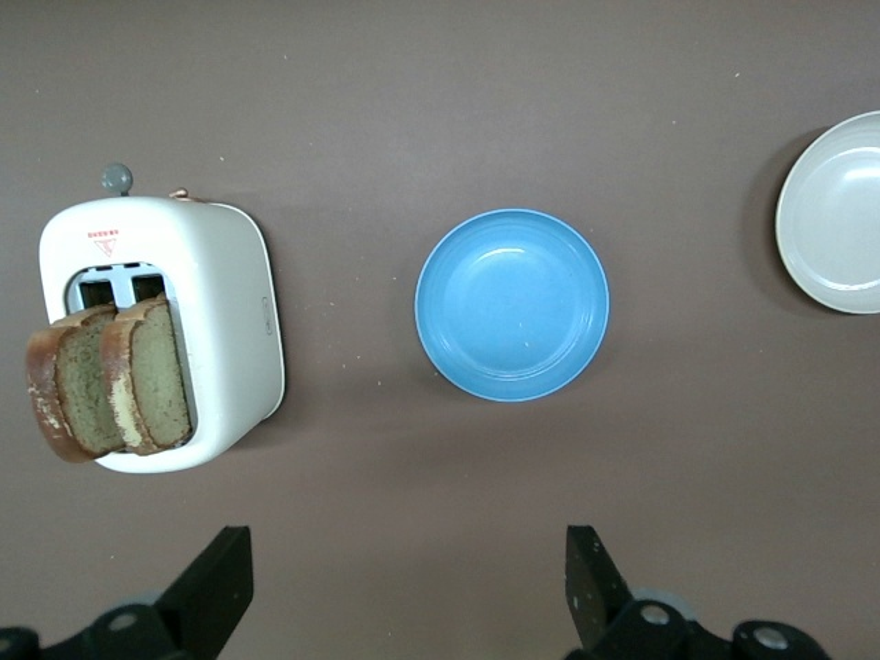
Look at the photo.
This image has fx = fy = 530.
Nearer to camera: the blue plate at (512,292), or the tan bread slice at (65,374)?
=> Of the blue plate at (512,292) and the tan bread slice at (65,374), nearest the camera position is the tan bread slice.
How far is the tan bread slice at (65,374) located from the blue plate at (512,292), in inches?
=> The tan bread slice at (65,374) and the blue plate at (512,292) are 15.4 inches apart.
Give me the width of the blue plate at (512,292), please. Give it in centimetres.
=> The real-world width of the blue plate at (512,292) is close to 19.8 centimetres.
